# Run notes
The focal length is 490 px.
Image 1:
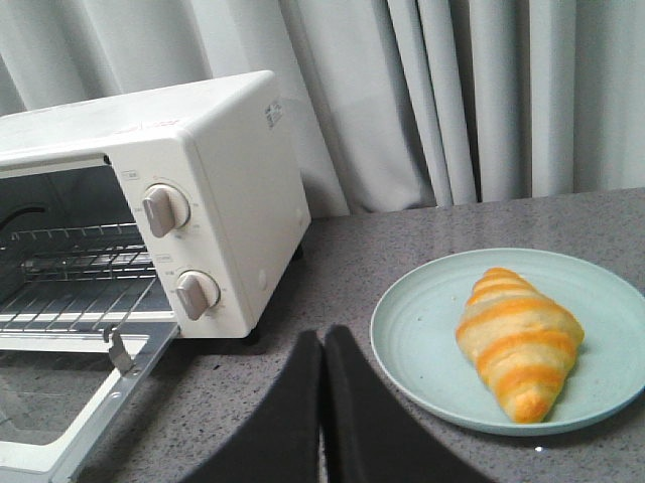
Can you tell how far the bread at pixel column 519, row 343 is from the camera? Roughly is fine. 13 inches
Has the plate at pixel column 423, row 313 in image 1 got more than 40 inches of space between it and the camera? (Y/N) N
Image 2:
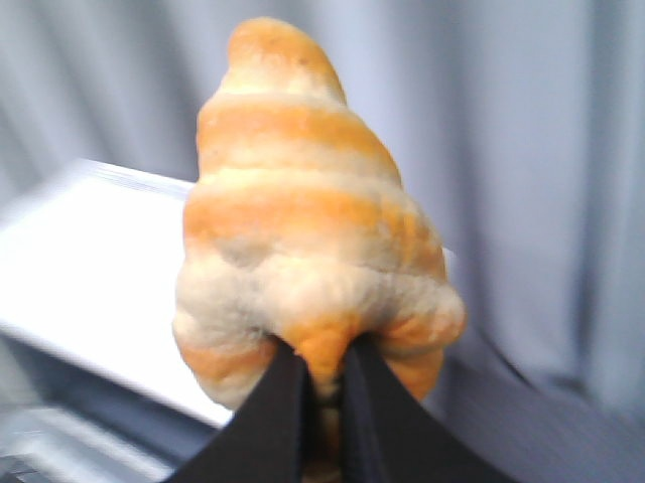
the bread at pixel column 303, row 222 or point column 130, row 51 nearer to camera The bread at pixel column 303, row 222
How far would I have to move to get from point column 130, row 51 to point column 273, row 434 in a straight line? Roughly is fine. 21 inches
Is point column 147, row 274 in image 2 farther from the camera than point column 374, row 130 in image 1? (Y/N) N
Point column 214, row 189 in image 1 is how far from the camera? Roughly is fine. 15 inches
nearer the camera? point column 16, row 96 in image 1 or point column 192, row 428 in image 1 Point column 192, row 428 in image 1
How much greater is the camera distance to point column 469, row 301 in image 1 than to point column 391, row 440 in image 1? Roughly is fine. 13 inches
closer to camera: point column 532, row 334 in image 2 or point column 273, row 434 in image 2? Point column 273, row 434 in image 2
